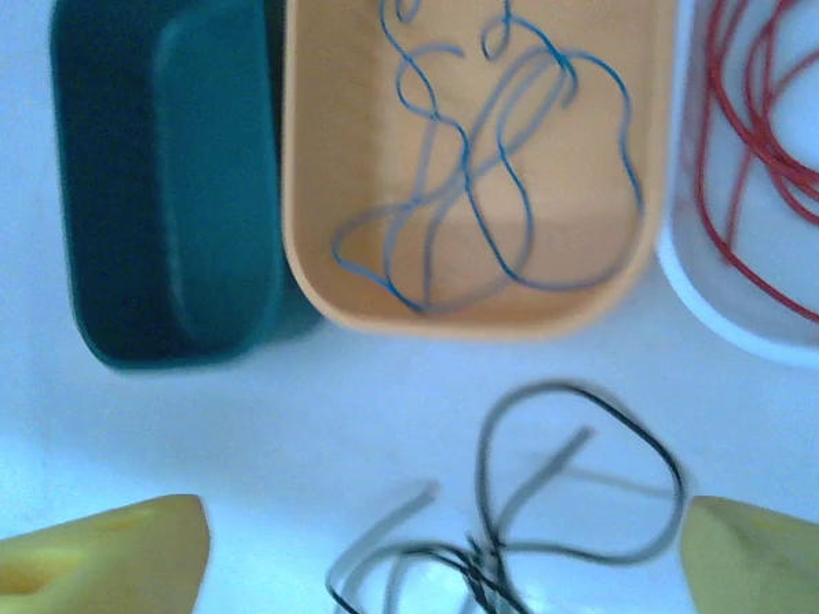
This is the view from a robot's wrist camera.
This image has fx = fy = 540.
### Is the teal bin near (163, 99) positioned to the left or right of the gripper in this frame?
left

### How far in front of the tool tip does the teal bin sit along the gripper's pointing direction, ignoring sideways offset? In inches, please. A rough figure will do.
around 13 in

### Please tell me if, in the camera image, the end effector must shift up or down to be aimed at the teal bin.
up

